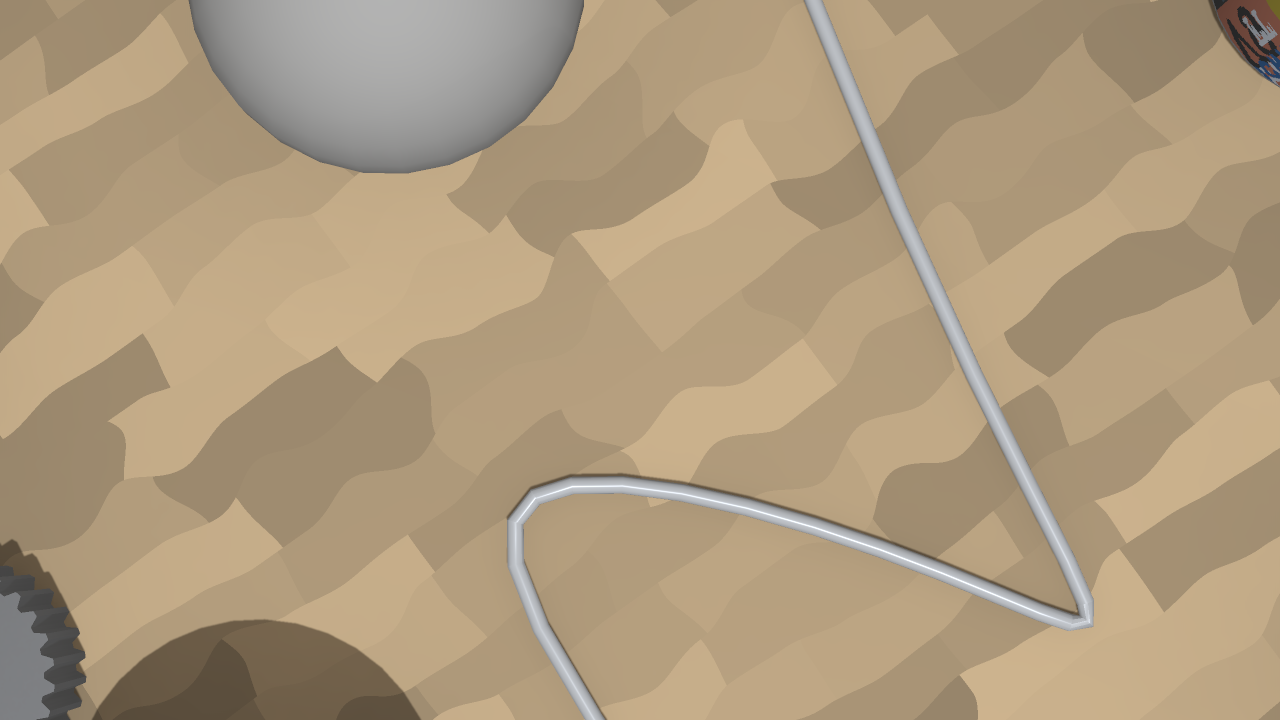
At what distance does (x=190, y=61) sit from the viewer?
41.5 cm

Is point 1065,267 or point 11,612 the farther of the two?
point 1065,267

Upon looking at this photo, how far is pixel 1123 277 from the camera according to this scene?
412 mm

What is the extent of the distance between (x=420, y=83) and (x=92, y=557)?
114 mm

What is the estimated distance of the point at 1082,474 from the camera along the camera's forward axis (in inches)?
16.12

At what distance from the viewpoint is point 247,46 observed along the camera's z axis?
1.181ft

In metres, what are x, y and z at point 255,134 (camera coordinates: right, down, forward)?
(-0.070, -0.041, 0.414)

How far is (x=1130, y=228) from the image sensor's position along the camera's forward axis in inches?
16.25

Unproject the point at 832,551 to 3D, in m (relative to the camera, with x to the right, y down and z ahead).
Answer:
(0.035, 0.034, 0.408)

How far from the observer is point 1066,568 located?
1.330ft

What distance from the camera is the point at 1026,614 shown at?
0.405 meters

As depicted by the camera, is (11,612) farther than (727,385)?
No

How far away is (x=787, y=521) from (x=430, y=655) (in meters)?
0.068

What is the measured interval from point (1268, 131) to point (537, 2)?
0.464 ft

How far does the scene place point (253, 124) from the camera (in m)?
0.414

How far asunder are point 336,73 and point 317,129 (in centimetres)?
1.4

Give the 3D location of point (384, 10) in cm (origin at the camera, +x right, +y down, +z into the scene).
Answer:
(-3.9, -5.4, 35.1)

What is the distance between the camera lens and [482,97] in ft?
1.197

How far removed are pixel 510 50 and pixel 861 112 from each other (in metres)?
0.078

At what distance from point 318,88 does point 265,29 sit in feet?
0.040
